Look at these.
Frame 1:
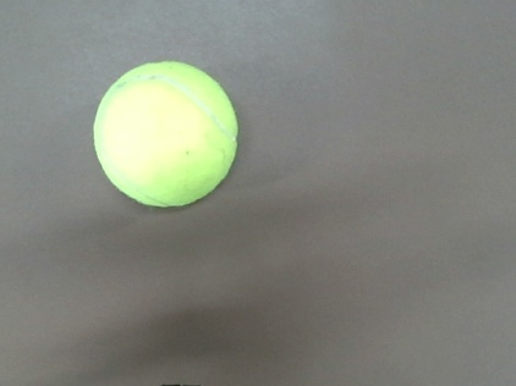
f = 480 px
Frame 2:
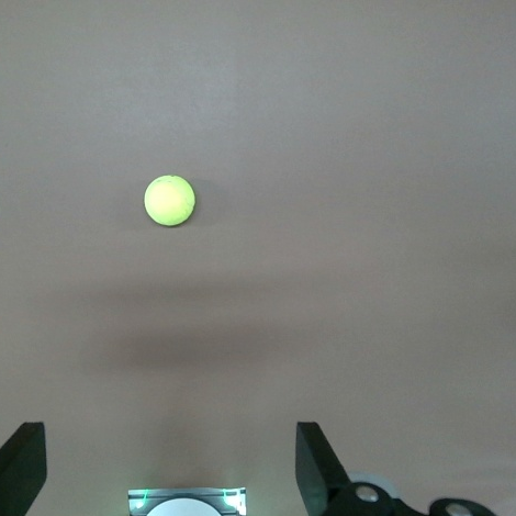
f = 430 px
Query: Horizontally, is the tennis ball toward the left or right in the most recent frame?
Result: left
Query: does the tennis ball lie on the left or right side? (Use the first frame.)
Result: left
